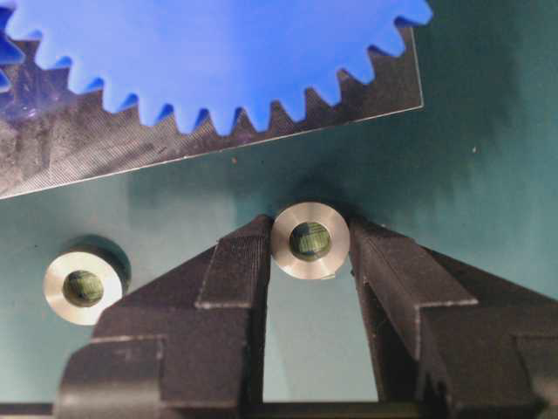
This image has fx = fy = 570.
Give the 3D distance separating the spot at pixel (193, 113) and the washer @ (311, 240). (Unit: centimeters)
8.2 centimeters.
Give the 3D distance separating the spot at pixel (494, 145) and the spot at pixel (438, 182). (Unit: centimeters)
1.8 centimeters.
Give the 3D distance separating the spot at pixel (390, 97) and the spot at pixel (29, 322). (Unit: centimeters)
13.2 centimeters.
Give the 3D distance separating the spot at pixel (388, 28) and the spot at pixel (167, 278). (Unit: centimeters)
5.9 centimeters.
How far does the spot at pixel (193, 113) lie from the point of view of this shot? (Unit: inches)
3.8 inches.
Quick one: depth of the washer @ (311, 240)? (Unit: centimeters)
17.1 centimeters.
